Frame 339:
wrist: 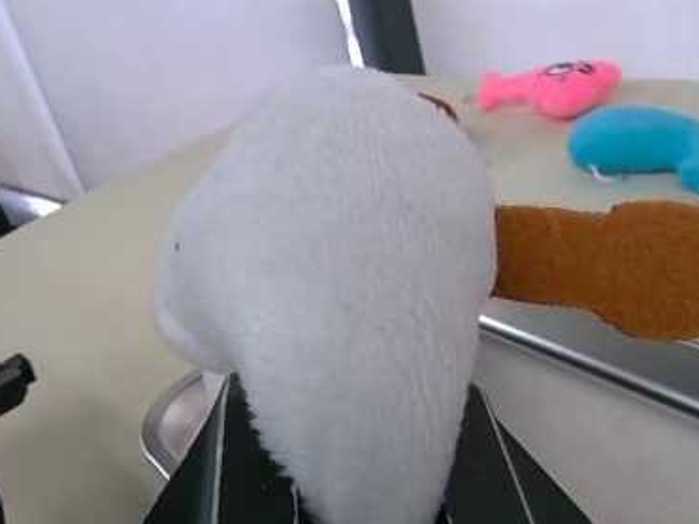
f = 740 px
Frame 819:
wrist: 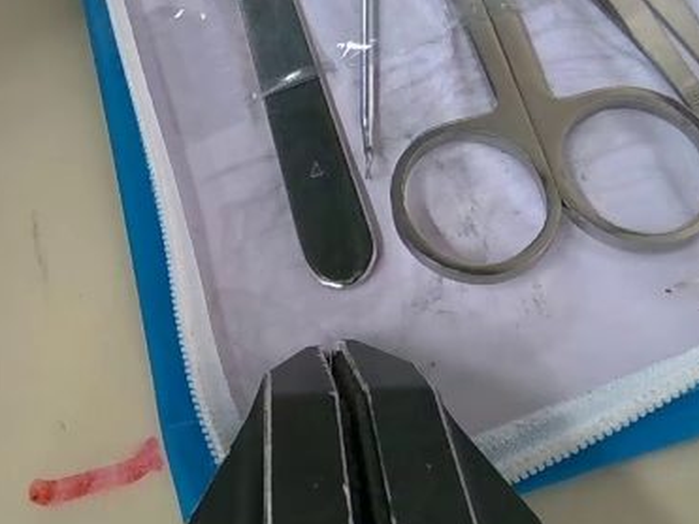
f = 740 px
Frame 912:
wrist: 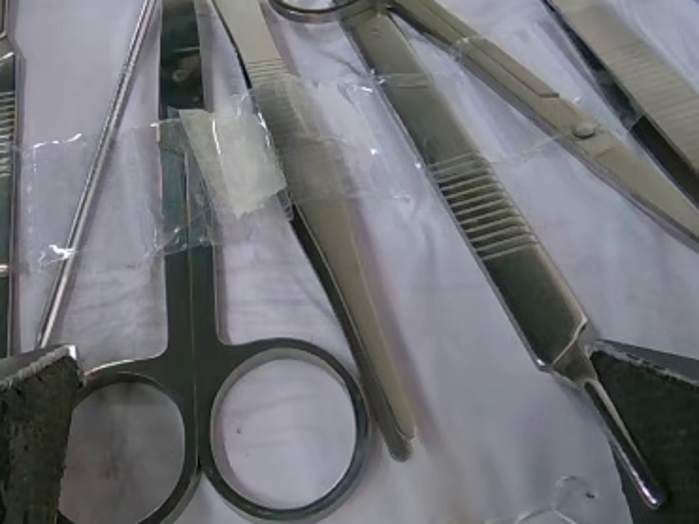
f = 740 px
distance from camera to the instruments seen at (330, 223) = 11.8 cm.
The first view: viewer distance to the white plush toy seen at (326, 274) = 6.9 cm.
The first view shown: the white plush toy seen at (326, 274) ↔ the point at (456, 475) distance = 2.1 cm.
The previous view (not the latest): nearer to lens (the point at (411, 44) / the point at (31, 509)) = The point at (31, 509).
